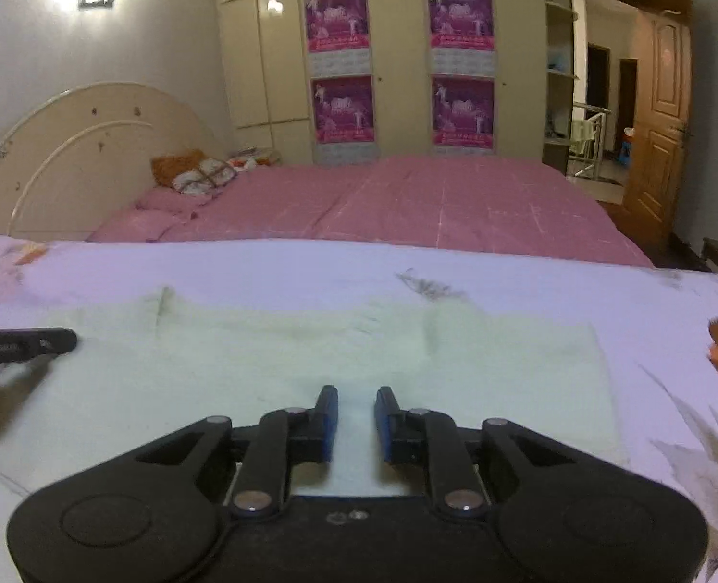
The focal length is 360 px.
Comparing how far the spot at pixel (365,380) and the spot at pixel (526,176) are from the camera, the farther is the spot at pixel (526,176).
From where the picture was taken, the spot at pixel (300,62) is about 201 cm away.
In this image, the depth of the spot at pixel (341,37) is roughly 188 cm.
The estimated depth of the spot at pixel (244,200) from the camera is 142 cm.
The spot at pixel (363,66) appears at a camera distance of 199 cm.
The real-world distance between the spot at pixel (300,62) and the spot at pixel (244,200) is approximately 129 cm.
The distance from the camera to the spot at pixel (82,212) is 113 cm.
